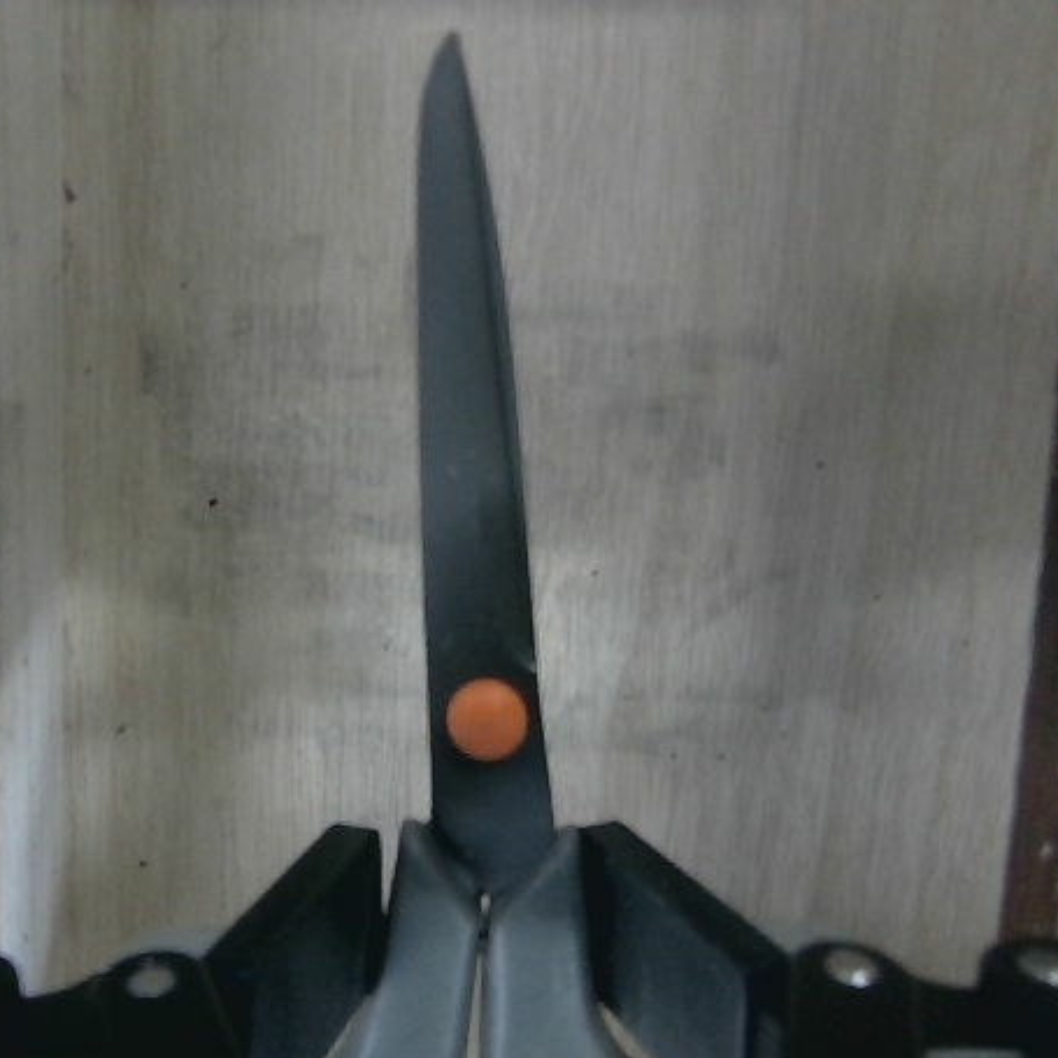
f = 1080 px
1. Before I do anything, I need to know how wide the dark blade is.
My estimate is 0.012 meters.
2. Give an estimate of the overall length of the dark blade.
close to 0.097 meters
